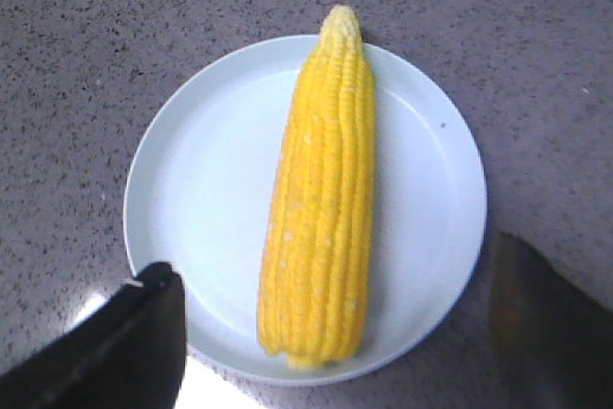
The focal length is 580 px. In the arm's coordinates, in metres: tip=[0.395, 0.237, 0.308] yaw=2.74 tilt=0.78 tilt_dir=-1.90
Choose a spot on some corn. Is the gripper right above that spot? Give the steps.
Corn: pixel (315, 257)
Going straight down, the gripper lands at: (371, 356)
Gap right in the picture ≈ -0.022 m
Gap up in the picture ≈ 0.039 m
Picture right, in the arm's axes = (cos(yaw), sin(yaw)) = (cos(2.74), sin(2.74)) = (-0.920, 0.391)
Picture up, in the arm's axes = (-sin(yaw), cos(yaw)) = (-0.391, -0.920)
Move = gap right × picture right + gap up × picture up = -0.022 × (-0.920, 0.391) + 0.039 × (-0.391, -0.920) = (0.005, -0.044) m
Goal = tip + move = (0.395, 0.237) + (0.005, -0.044) = (0.400, 0.193) m
Distance to move = √(0.005² + (-0.044)²) = 0.044 m
Lined up (within 0.02 m)? 0.044 ≥ 0.02, so no
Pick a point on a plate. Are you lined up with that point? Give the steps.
Plate: pixel (203, 168)
Going straight down, the gripper lands at: (371, 356)
Gap right in the picture ≈ -0.089 m
Gap up in the picture ≈ 0.099 m
Picture right, in the arm's axes = (cos(yaw), sin(yaw)) = (cos(2.74), sin(2.74)) = (-0.920, 0.391)
Picture up, in the arm's axes = (-sin(yaw), cos(yaw)) = (-0.391, -0.920)
Move = gap right × picture right + gap up × picture up = -0.089 × (-0.920, 0.391) + 0.099 × (-0.391, -0.920) = (0.043, -0.126) m
Goal = tip + move = (0.395, 0.237) + (0.043, -0.126) = (0.438, 0.111) m
Distance to move = √(0.043² + (-0.126)²) = 0.133 m
Lined up (within 0.02 m)? 0.133 ≥ 0.02, so no
